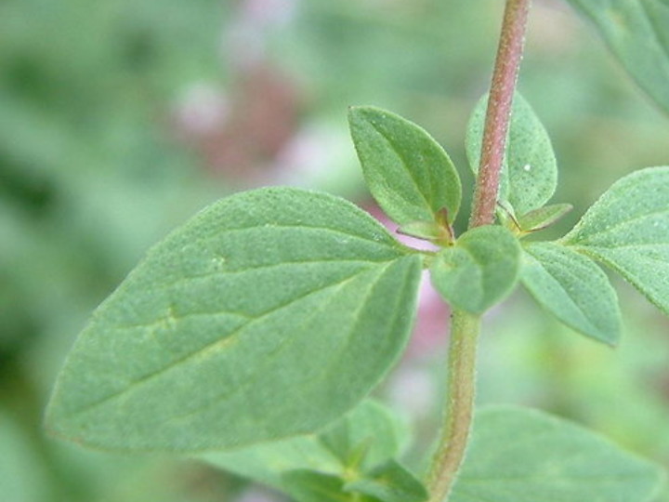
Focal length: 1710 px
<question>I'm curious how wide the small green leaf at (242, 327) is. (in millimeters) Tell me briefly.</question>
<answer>I'd estimate 13 mm.</answer>
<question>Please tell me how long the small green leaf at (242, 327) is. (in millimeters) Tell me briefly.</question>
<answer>Estimated 23 mm.</answer>
